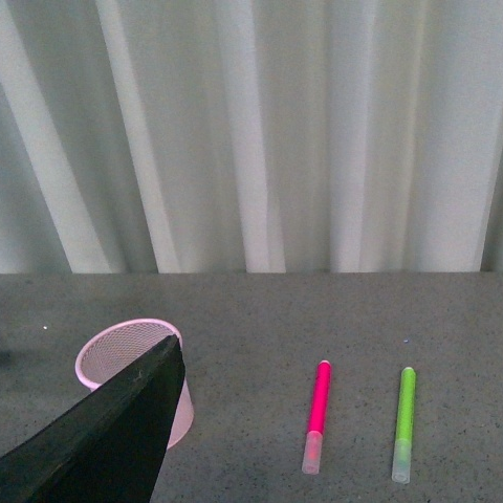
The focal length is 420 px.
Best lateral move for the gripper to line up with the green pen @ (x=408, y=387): right.
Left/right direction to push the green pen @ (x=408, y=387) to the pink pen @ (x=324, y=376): left.
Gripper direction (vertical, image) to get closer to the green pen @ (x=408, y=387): down.
